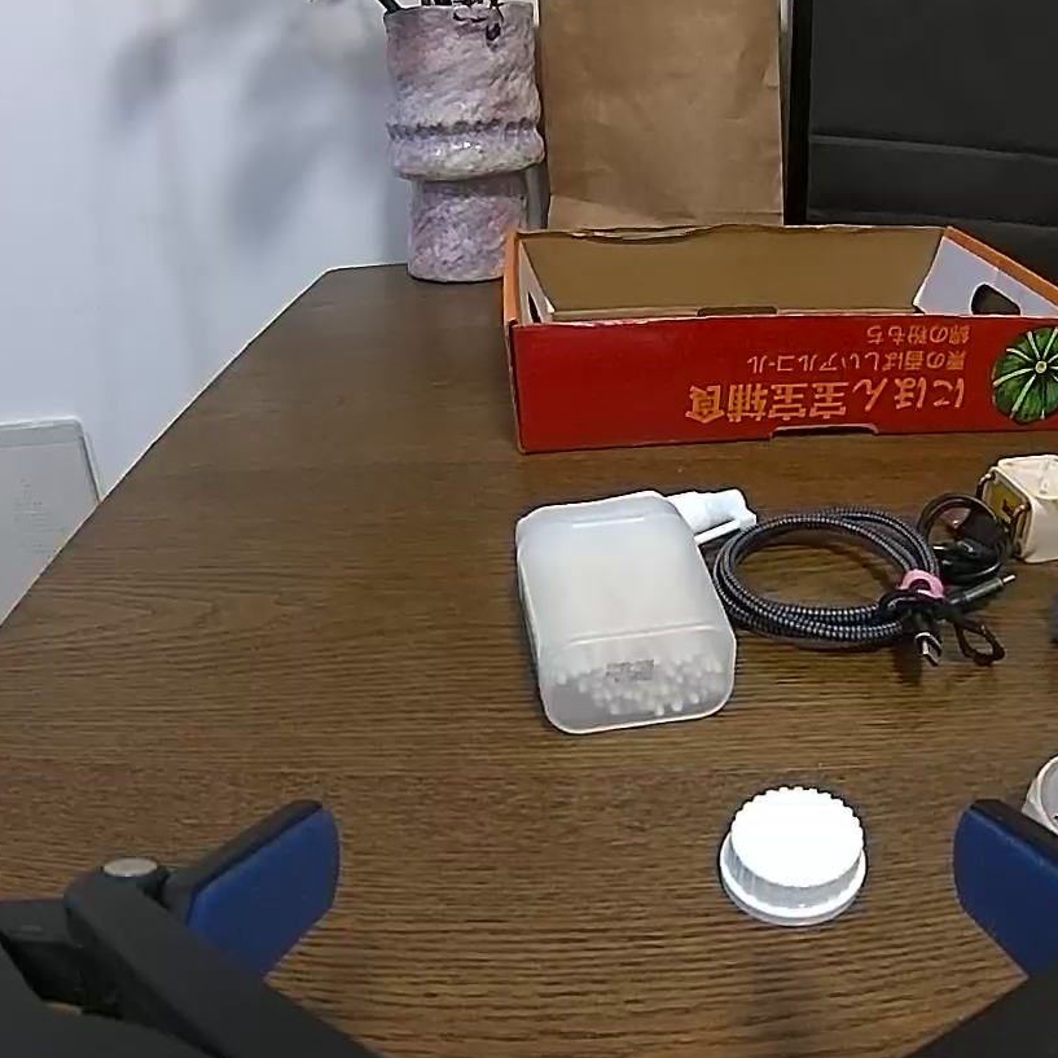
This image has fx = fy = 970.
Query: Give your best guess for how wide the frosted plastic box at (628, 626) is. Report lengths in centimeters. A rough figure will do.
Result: 6cm.
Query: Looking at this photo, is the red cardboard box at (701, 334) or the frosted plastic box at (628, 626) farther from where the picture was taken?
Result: The red cardboard box.
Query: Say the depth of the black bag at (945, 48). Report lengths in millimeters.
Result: 684mm.
